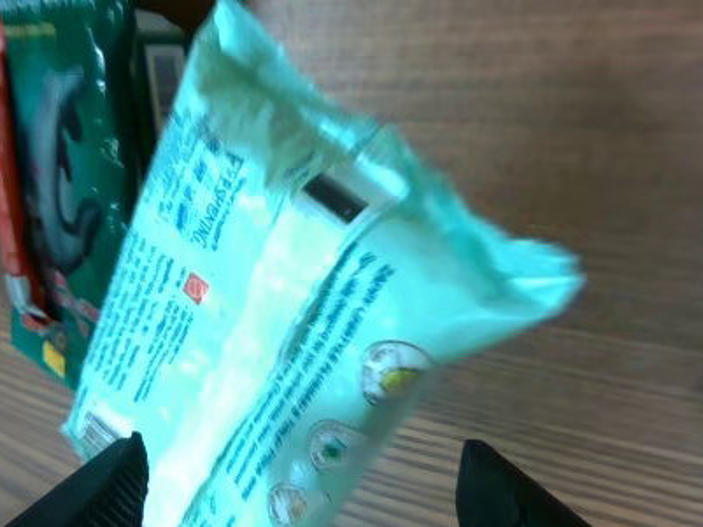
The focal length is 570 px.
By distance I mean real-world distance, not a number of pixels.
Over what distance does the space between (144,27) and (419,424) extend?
0.592 ft

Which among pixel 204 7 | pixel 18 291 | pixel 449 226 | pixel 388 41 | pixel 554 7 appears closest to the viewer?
pixel 449 226

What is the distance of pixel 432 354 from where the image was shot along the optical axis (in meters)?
0.090

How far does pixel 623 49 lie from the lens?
6.57 inches

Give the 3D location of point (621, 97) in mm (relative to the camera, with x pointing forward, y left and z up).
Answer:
(170, -77, 48)

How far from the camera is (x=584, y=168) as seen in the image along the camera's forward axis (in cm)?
17.9

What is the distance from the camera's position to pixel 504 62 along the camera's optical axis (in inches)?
7.07

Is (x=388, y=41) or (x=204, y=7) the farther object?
(x=204, y=7)

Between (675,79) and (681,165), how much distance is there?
0.94 inches

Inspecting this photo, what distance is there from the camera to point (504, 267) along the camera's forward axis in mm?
89

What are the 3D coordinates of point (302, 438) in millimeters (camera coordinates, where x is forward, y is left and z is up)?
(103, 9, -32)

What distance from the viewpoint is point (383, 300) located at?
9.0 cm

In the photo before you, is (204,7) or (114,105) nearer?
(114,105)

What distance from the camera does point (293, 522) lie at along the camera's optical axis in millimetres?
110

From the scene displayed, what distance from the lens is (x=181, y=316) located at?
116 millimetres

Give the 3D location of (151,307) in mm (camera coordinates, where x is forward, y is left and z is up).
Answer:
(121, 44, -10)

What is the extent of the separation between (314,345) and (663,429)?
14.5 cm

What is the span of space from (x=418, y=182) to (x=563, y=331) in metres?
0.120

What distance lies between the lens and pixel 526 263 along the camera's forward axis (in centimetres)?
8.8

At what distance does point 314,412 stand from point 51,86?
186mm

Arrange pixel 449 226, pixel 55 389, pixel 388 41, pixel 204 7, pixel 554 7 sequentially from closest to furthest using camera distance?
pixel 449 226
pixel 554 7
pixel 388 41
pixel 204 7
pixel 55 389

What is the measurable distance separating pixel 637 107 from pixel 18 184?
258 mm

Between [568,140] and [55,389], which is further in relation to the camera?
[55,389]
